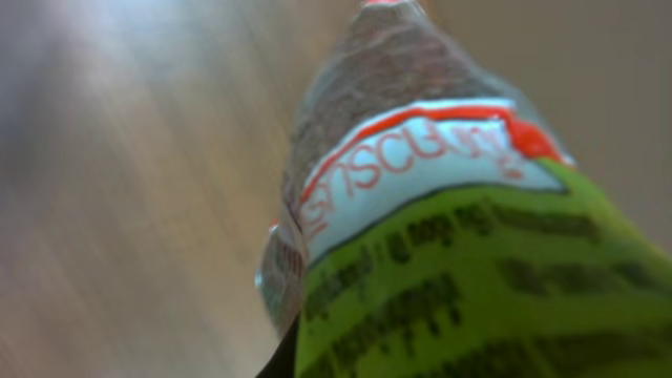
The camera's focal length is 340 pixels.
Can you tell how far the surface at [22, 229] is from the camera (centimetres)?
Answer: 28.3 cm
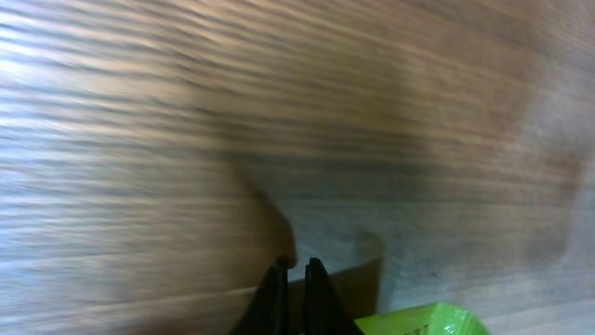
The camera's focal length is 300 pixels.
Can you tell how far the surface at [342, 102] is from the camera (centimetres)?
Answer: 9.6 cm
